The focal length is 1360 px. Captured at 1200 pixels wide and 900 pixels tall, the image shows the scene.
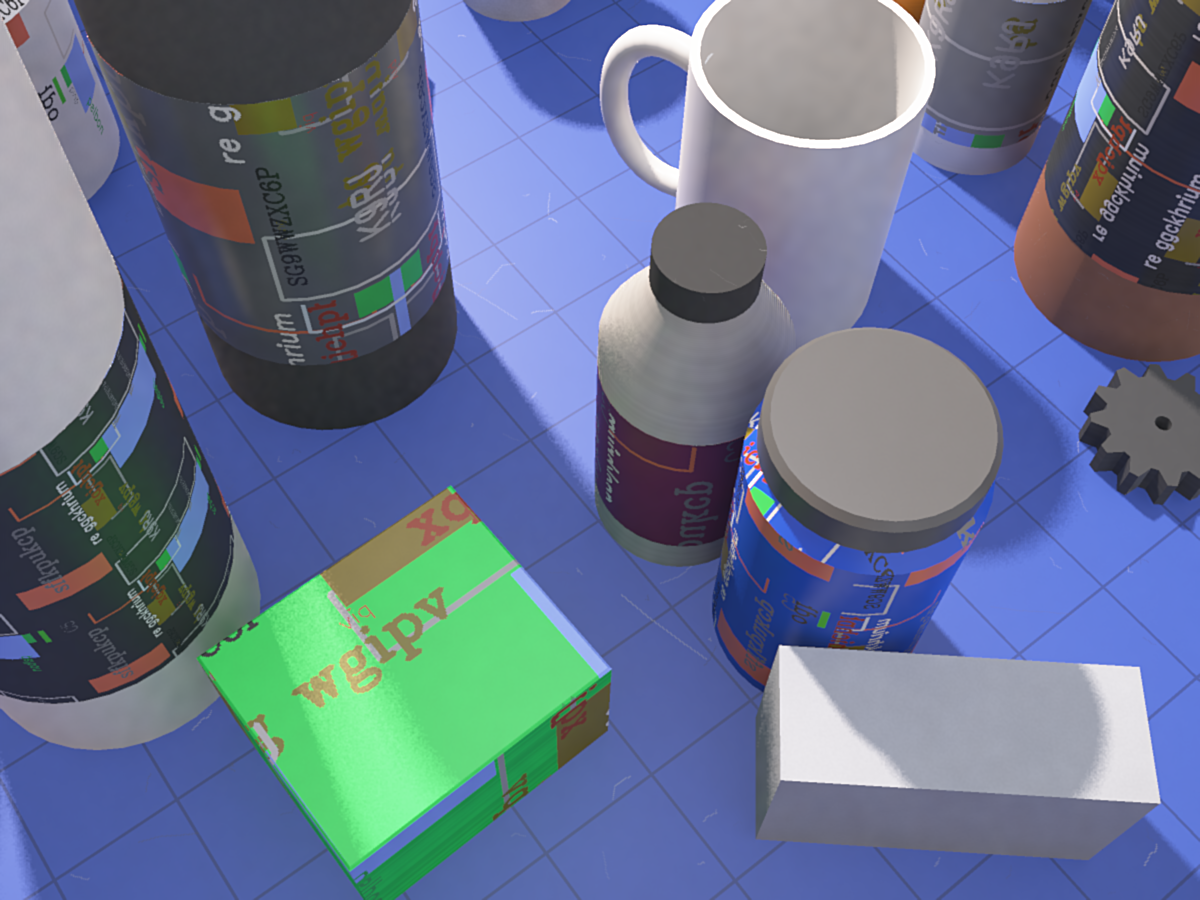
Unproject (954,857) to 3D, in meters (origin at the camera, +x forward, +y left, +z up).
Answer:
(0.401, -0.105, -0.120)

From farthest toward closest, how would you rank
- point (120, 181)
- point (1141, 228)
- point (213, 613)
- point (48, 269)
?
point (120, 181) > point (1141, 228) > point (213, 613) > point (48, 269)

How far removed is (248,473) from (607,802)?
0.166m

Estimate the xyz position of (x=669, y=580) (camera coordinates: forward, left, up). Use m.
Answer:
(0.446, -0.023, -0.043)

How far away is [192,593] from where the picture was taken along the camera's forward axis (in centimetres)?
37.6

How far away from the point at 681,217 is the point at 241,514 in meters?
0.192

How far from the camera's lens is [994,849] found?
0.397 metres

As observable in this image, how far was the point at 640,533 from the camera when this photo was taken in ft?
1.427

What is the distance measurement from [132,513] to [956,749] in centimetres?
21.9

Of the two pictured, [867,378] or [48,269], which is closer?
[48,269]

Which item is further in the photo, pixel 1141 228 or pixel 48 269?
pixel 1141 228

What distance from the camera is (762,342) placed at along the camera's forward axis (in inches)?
14.46

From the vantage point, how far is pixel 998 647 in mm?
435

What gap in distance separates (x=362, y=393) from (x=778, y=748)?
0.188 meters

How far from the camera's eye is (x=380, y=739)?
363 millimetres

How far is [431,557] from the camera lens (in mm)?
391

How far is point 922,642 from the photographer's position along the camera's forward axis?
436 mm
